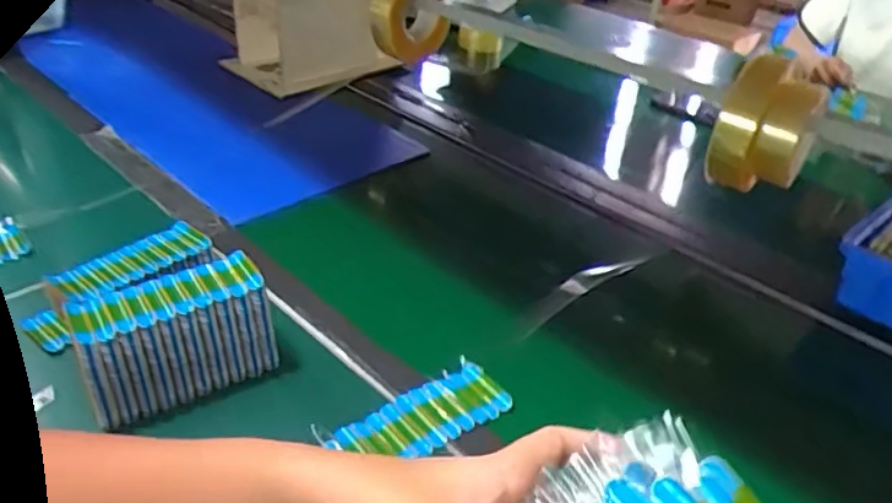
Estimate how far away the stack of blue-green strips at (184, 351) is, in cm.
60.6
